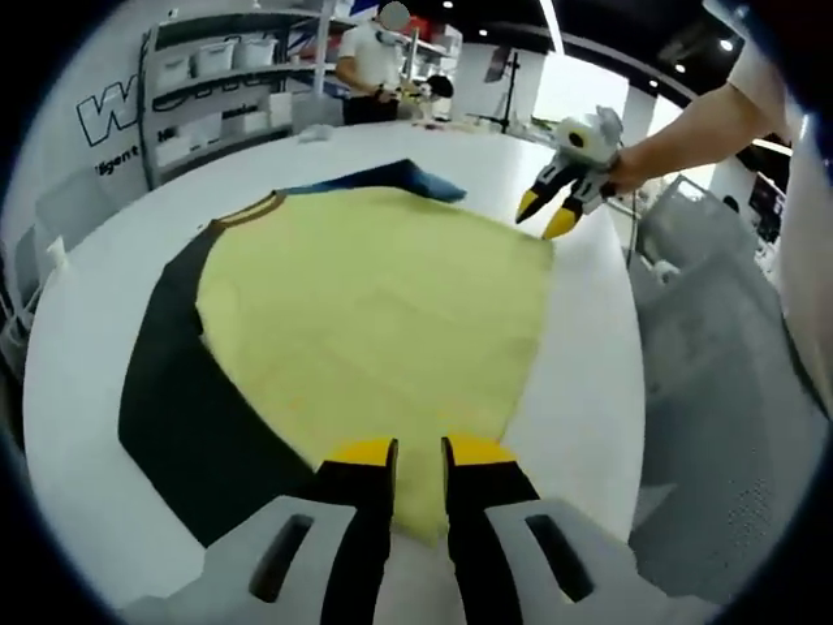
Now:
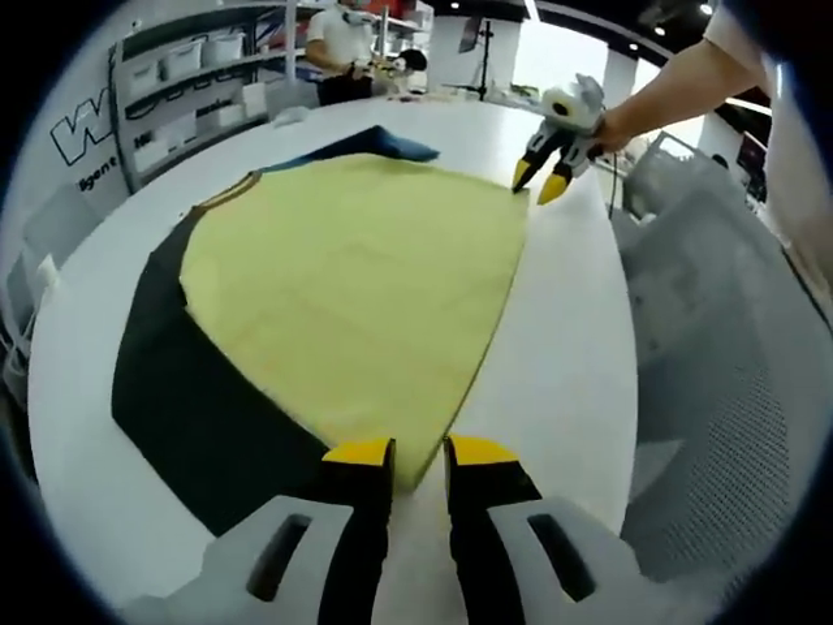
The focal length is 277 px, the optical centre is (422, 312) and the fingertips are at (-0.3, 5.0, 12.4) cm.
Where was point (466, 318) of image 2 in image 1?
[493, 380]
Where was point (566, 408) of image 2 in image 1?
[579, 464]
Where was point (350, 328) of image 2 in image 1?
[377, 384]
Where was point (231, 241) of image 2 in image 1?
[251, 269]
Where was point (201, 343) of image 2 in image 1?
[218, 379]
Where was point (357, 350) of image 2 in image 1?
[383, 408]
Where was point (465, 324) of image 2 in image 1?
[490, 386]
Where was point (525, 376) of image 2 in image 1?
[545, 439]
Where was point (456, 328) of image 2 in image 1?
[483, 391]
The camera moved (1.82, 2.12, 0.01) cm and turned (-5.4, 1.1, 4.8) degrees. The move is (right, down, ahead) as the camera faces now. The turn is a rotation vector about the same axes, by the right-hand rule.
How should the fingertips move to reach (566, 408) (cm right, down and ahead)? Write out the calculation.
Same point in image 1: (579, 464)
Lens distortion: too large to triangulate
Estimated depth ~ 14.6 cm
Right of the camera ~ 8.9 cm
Down from the camera ~ 5.9 cm
From the fingertips = (right, down, depth) - fingertips = (8.9, 5.9, 14.6) - (-0.3, 5.0, 12.4) = (9.2, 0.9, 2.2) cm
Would the fingertips close on that exact spot? no
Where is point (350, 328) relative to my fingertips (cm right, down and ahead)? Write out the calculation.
Same point in image 1: (377, 384)
Lens distortion: small
With the camera's turn undone = (377, 384) rotated by (5.4, -1.1, -4.8) degrees = (378, 361)
Shift in y = 361 - 328 = 33 px
Pixels from centre = 361 - 312 = 49 px
Depth = (focal length * move down - pixels from centre * move ahead) / shift = (277 * 2.12 - 49 * 0.01) / 33 = (587.24 - 0.49) / 33 = 586.75 / 33 = 17.8 cm
Right of the camera = (x - centre x) * depth / focal length = (350 - 422) * 17.8 / 277 = -4.6 cm
Down from the camera = (y - centre y) * depth / focal length = (328 - 312) * 17.8 / 277 = 1.0 cm
From the fingertips = (right, down, depth) - fingertips = (-4.6, 1.0, 17.8) - (-0.3, 5.0, 12.4) = (-4.3, -4.0, 5.4) cm
Would the fingertips close on that exact spot? no
